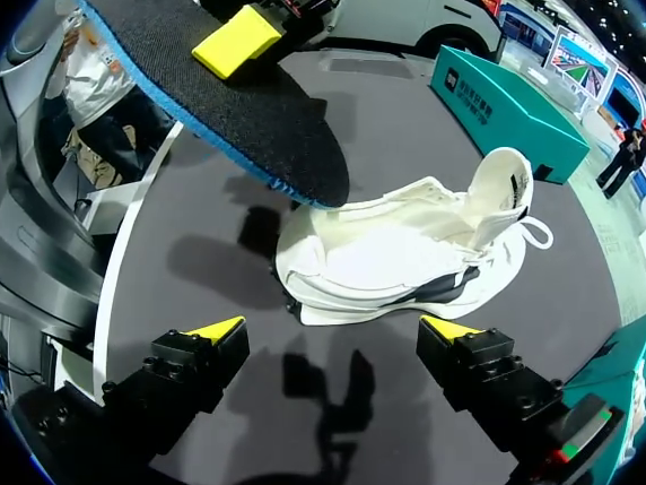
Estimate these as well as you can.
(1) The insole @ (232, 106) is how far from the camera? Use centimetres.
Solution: The camera is 8 cm from the insole @ (232, 106).
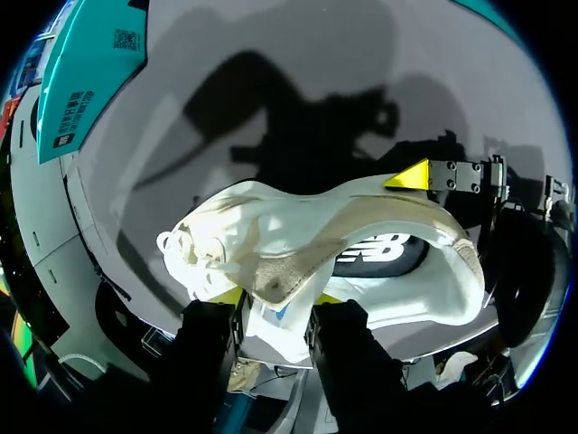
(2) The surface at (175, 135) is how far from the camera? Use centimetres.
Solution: The camera is 18 cm from the surface at (175, 135).
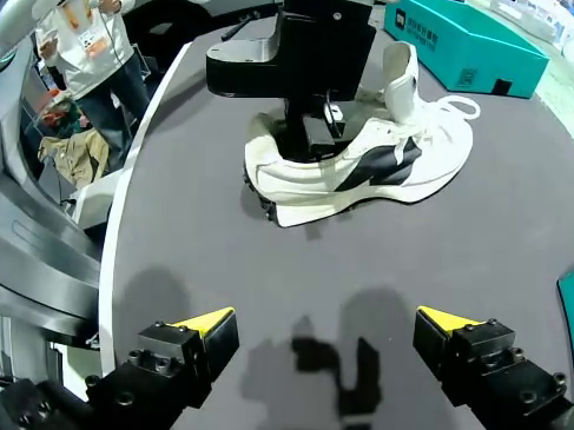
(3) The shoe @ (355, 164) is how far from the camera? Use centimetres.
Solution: The camera is 22 cm from the shoe @ (355, 164).
